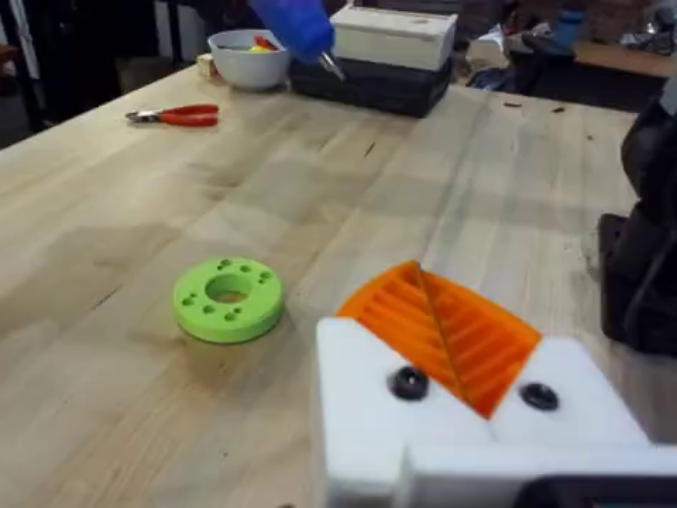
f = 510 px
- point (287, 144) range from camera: 27.2 in
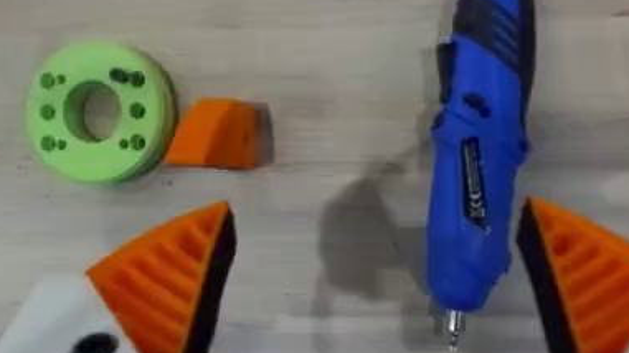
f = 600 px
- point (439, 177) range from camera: 13.0 in
